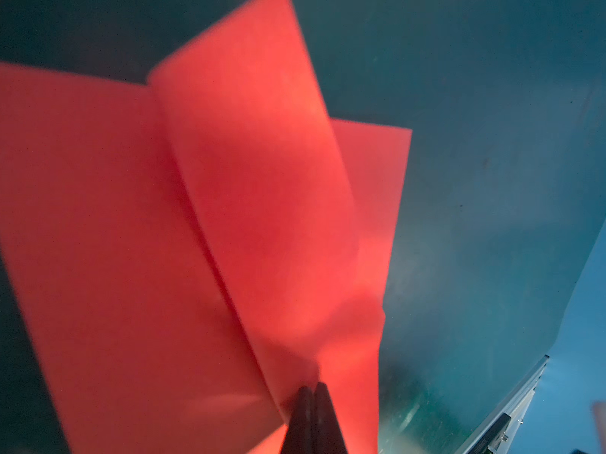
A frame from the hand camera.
(1) The spot at pixel column 14, row 17 vs the spot at pixel column 549, row 265: is the first one nearer the camera? Yes or no?
Solution: yes
(2) The spot at pixel column 66, row 380 vs the spot at pixel column 513, row 117: is the first one nearer the camera? Yes or no?
Solution: yes
(3) The spot at pixel column 167, row 33 vs the spot at pixel column 195, row 408: is the first one nearer the camera? Yes or no?
Solution: yes
